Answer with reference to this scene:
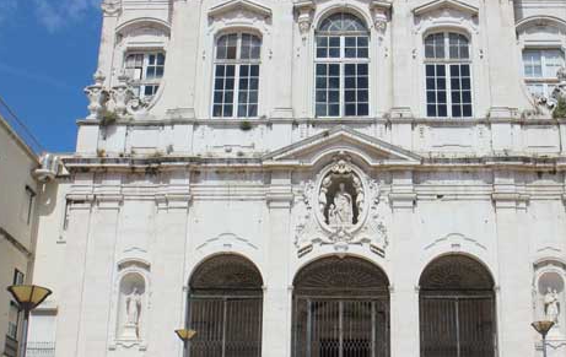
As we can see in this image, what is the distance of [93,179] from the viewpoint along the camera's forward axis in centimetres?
2725

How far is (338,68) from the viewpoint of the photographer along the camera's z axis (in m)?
28.3

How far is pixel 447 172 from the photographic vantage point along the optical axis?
26.4m

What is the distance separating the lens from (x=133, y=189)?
27.1m

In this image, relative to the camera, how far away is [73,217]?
27.0 metres

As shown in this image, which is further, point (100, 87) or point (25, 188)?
point (25, 188)

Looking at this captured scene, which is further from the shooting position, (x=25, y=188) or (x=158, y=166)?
(x=25, y=188)

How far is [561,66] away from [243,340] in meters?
12.1

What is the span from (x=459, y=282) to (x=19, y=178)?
1680 cm

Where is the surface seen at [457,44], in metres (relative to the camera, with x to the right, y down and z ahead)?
(4.99, -3.84, 28.43)

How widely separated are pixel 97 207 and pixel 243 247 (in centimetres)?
414

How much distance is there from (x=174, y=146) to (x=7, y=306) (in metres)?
10.5

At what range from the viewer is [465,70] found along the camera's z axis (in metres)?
28.1

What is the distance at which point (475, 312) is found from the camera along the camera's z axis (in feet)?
85.0

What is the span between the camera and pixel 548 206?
85.4 ft

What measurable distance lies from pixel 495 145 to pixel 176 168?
8.57 m

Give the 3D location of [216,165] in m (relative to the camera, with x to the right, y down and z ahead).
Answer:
(-1.76, -0.36, 26.81)

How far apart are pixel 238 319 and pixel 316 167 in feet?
14.7

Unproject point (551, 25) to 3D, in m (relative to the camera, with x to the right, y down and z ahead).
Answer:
(7.90, -4.51, 29.03)

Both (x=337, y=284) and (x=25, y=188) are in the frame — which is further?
(x=25, y=188)

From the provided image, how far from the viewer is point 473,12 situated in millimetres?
28403
